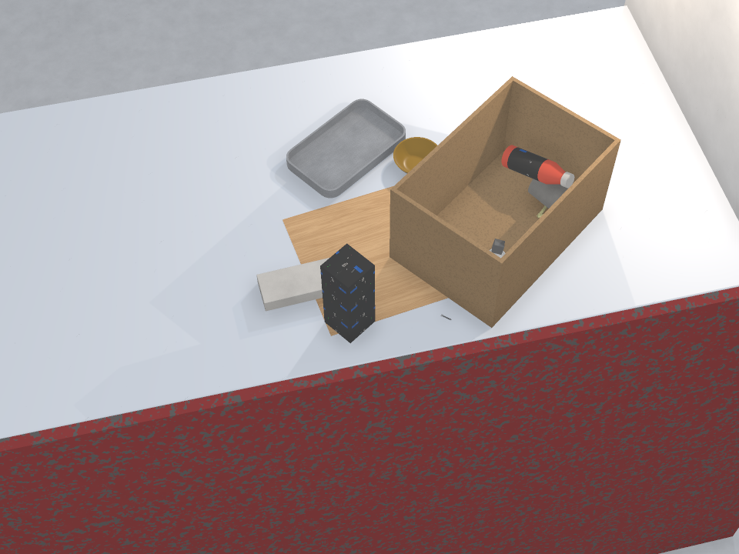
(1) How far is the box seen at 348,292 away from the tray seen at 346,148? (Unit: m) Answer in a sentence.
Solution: The vector from the box seen at 348,292 to the tray seen at 346,148 has a length of 0.52 m.
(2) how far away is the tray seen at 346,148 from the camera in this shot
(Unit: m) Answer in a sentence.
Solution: The distance from the camera to the tray seen at 346,148 is 2.46 m.
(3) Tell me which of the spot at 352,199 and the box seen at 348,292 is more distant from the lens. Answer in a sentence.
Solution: Measured from the camera, the farther of the spot at 352,199 and the box seen at 348,292 is the spot at 352,199.
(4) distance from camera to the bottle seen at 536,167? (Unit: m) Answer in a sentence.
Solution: The depth at the bottle seen at 536,167 is 2.28 m.
